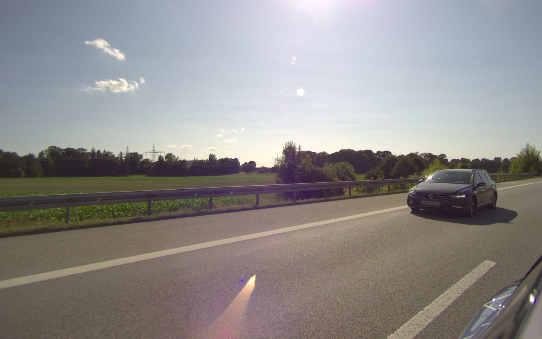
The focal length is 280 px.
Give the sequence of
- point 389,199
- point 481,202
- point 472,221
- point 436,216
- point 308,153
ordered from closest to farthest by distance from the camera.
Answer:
point 472,221 → point 436,216 → point 481,202 → point 389,199 → point 308,153

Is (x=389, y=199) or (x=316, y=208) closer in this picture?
(x=316, y=208)

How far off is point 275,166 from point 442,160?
21.9m

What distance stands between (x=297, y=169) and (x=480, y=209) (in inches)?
1274

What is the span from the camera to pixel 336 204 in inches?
421

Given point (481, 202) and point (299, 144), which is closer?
point (481, 202)

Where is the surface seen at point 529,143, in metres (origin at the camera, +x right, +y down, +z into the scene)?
(53.49, -4.43, 57.13)

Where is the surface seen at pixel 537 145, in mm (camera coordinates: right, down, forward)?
(54780, -4082, 56832)

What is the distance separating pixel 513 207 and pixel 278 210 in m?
8.86

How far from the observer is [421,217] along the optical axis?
8.14m

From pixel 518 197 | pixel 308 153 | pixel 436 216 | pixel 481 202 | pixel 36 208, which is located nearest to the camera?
pixel 36 208

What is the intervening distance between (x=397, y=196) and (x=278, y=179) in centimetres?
2994

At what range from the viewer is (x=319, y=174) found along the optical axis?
42565mm

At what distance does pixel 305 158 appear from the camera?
43.1 meters

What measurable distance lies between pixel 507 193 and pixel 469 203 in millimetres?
10636

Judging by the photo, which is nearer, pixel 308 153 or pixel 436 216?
pixel 436 216

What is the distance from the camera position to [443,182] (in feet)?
30.4

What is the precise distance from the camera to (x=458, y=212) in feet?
29.4

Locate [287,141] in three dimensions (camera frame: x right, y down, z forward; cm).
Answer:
(305, -356, 4227)

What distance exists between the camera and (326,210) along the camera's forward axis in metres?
9.18

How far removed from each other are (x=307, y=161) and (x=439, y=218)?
3548 cm

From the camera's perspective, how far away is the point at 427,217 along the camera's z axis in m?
8.15

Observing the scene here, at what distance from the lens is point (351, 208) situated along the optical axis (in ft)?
32.0
